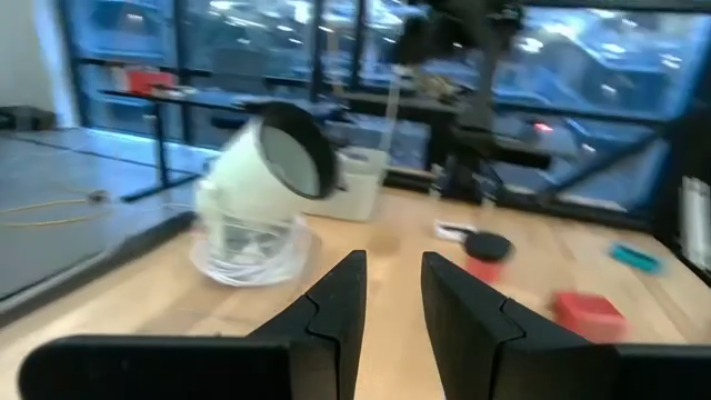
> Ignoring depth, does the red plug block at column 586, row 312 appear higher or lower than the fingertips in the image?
lower
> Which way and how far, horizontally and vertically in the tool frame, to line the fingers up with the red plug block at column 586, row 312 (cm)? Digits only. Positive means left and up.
(-22.3, -17.5)
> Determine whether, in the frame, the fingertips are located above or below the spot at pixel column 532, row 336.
above
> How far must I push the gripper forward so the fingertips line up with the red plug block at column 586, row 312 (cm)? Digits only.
21.0
